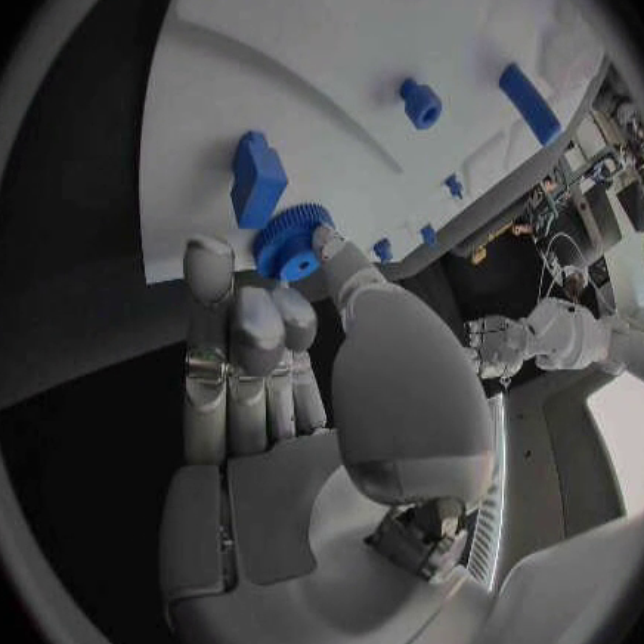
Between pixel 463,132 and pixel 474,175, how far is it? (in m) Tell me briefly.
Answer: ~0.079 meters
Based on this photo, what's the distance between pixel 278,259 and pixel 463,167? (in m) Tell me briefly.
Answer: It comes to 0.192 meters.
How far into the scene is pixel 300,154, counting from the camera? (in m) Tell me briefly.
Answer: It's roughly 0.080 meters from the lens.
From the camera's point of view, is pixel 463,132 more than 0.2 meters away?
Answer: No.
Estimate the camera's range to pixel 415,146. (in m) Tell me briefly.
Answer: It's roughly 0.100 meters from the lens.
